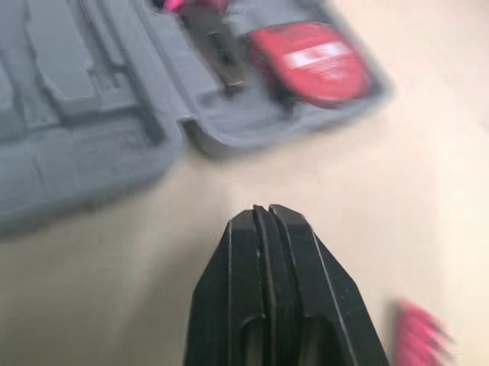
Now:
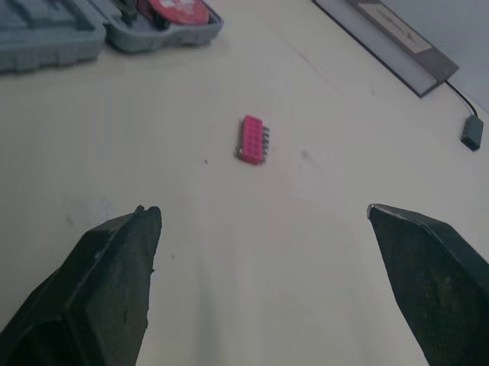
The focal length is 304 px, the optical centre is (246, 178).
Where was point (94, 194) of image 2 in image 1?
out of view
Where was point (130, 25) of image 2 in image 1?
[231, 102]
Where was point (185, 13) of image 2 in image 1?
[328, 78]
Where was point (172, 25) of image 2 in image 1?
[302, 106]
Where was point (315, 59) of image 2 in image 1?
out of view
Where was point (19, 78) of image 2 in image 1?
[21, 236]
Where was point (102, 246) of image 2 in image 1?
on the gripper
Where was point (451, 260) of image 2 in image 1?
on the gripper
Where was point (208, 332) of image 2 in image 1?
out of view
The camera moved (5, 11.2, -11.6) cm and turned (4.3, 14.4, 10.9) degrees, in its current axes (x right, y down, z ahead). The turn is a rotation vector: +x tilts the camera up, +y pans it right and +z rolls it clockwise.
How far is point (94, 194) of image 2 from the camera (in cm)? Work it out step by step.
Same point in image 1: out of view, so can't triangulate
Depth ≈ 17.7 cm
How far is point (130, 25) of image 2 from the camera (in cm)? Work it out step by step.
Same point in image 1: (231, 102)
Lens distortion: small
With the camera's turn undone = (231, 102) rotated by (-4.3, -14.4, -10.9) degrees = (140, 134)
Disparity in y = 134 - 25 = 109 px
Pixels from centre = 134 - 178 = -44 px
Depth = (focal length · move down - pixels from centre · move ahead) / disparity = (304 · 11.2 - (-44) · (-11.6)) / 109 = (3404.8 - 510.4) / 109 = 2894.4 / 109 = 26.6 cm
